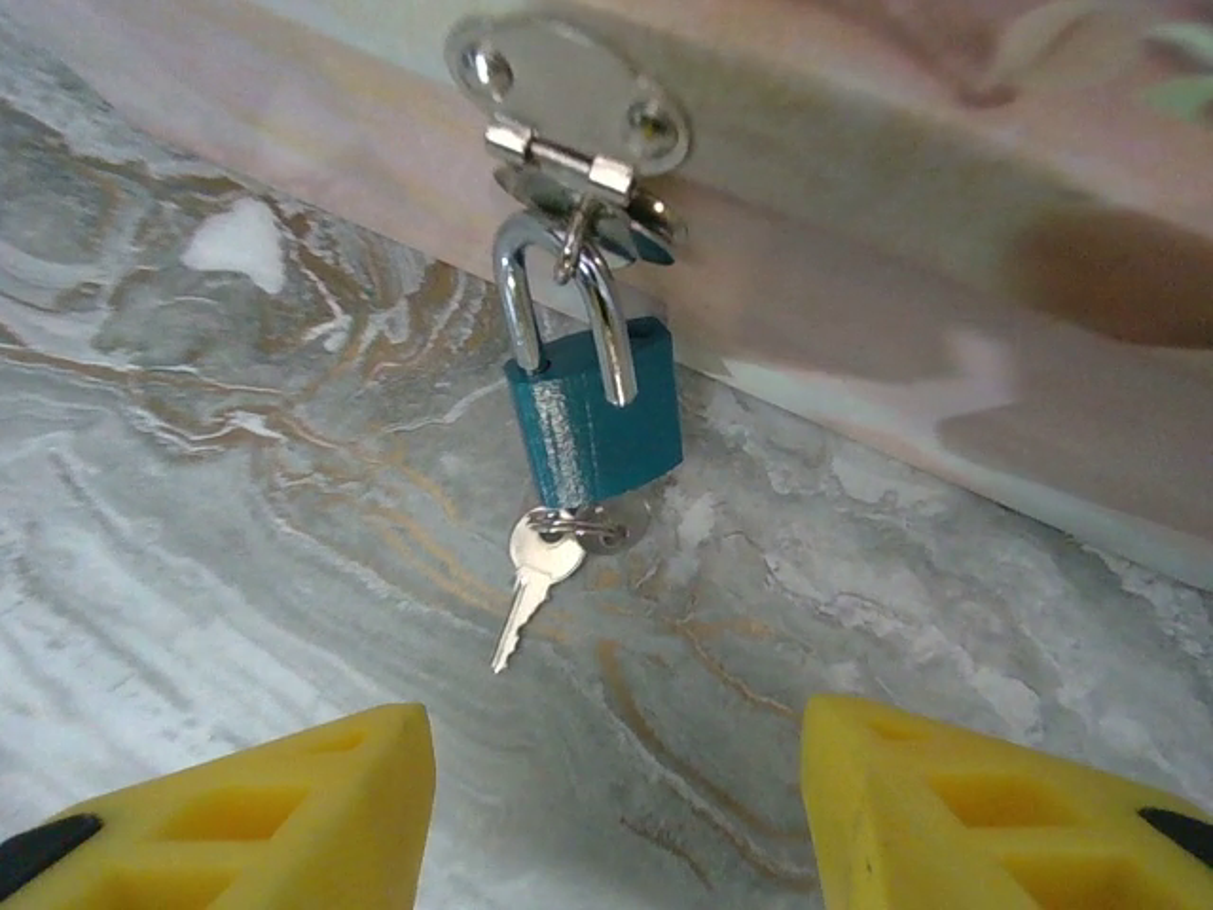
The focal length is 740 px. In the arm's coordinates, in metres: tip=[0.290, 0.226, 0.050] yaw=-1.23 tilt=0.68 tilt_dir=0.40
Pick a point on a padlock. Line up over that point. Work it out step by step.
Padlock: at (616, 425)
Going straight down, the gripper lands at: (627, 705)
Gap right in the image ≈ 0.000 m
Gap up in the image ≈ 0.044 m
Image right, in the arm's axes = (cos(yaw), sin(yaw)) = (cos(-1.23), sin(-1.23)) = (0.334, -0.942)
Image up, in the arm's axes = (-sin(yaw), cos(yaw)) = (0.942, 0.334)
Move = gap right * image right + gap up * image up = 0.000 * (0.334, -0.942) + 0.044 * (0.942, 0.334) = (0.041, 0.015) m
Goal = tip + move = (0.290, 0.226) + (0.041, 0.015) = (0.331, 0.241) m
Length of the move = sqrt(0.041^2 + 0.015^2) = 0.044 m
Lined up to begin with (within 0.02 m)? 0.044 >= 0.02, so no
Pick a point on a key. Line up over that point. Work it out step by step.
Key: at (544, 564)
Going straight down, the gripper lands at: (627, 705)
Gap right in the image ≈ -0.015 m
Gap up in the image ≈ 0.024 m
Image right, in the arm's axes = (cos(yaw), sin(yaw)) = (cos(-1.23), sin(-1.23)) = (0.334, -0.942)
Image up, in the arm's axes = (-sin(yaw), cos(yaw)) = (0.942, 0.334)
Move = gap right * image right + gap up * image up = -0.015 * (0.334, -0.942) + 0.024 * (0.942, 0.334) = (0.018, 0.022) m
Goal = tip + move = (0.290, 0.226) + (0.018, 0.022) = (0.308, 0.248) m
Length of the move = sqrt(0.018^2 + 0.022^2) = 0.028 m
Lined up to begin with (within 0.02 m)? 0.028 >= 0.02, so no
